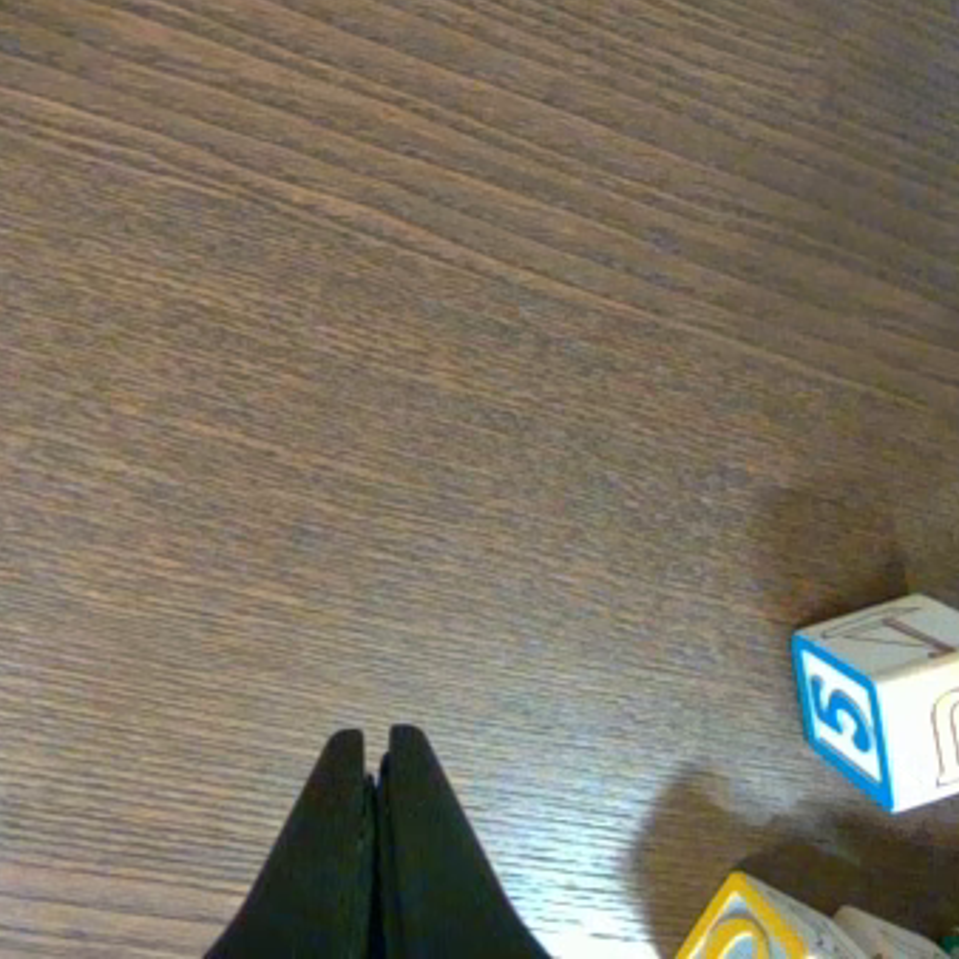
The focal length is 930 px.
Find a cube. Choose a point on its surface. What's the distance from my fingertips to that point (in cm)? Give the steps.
Where the fingertips would meet: at (377, 776), depth ≈ 9.5 cm
Cube: at (903, 665), depth ≈ 17.9 cm
Ahead = object depth - fingertip depth = 17.9 - 9.5 = 8.4 cm
Right of the fingertips ≈ 10.2 cm
Down from the fingertips ≈ 0.8 cm
Total distance = √(ahead² + right² + down²) = √(8.4² + 10.2² + 0.8²) = 13.2 cm
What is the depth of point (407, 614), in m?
0.194
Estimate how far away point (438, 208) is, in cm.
18.2
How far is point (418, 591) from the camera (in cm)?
19.3
